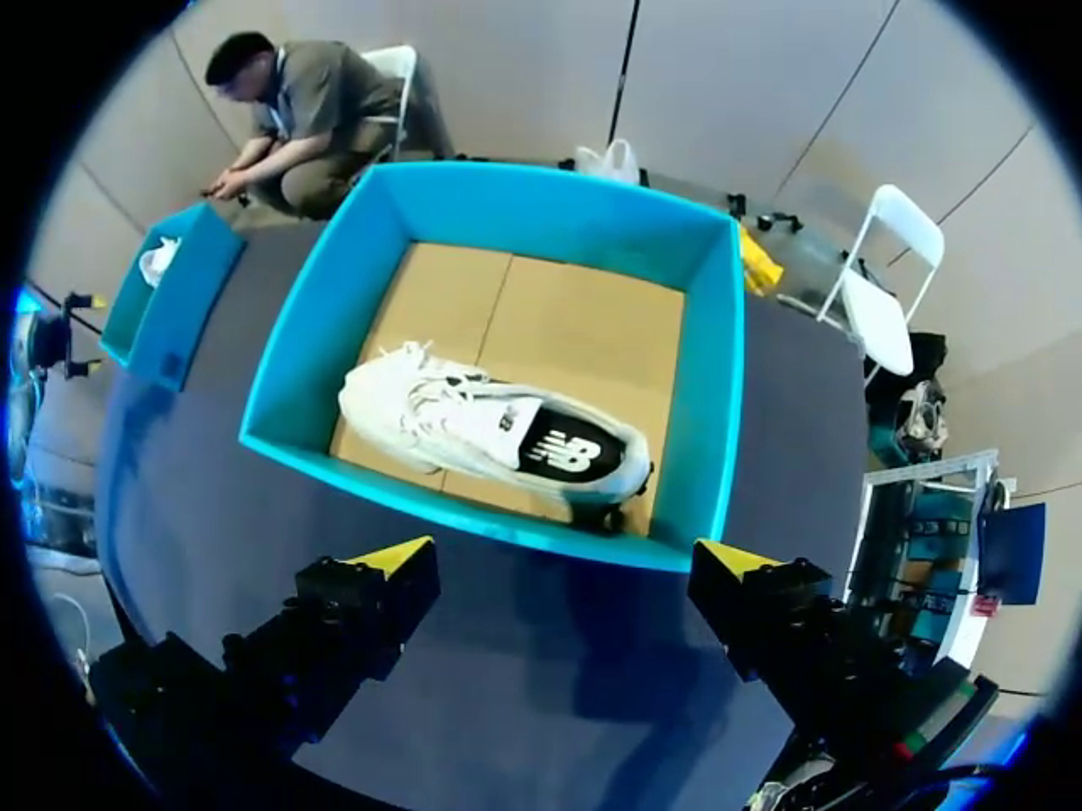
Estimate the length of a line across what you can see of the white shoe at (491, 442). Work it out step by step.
Physical size ≈ 7.2 cm
Edge pixels: (478, 477), (514, 383)
Size in pixels = √((514 − 478)² + (477 − 383)²) = 101 px
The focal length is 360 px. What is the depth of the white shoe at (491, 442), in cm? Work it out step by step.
Distance from the camera = focal length × physical size / size in pixels = 360 × 7.2 / 101 = 25.7 cm
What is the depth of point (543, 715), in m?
0.287
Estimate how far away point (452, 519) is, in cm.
20.0
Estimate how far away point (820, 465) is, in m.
0.366
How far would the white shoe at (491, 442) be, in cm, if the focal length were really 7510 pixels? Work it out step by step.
Distance from the camera = focal length × physical size / size in pixels = 7510 × 7.2 / 101 = 535.4 cm
